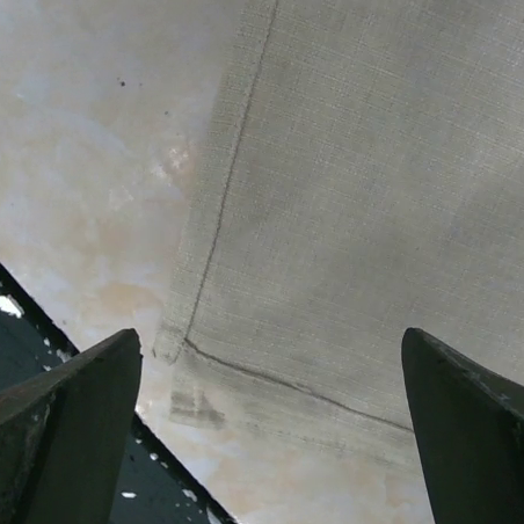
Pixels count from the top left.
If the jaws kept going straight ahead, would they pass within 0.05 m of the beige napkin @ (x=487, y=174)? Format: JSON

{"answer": false}

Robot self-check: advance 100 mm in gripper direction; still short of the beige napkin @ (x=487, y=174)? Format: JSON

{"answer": false}

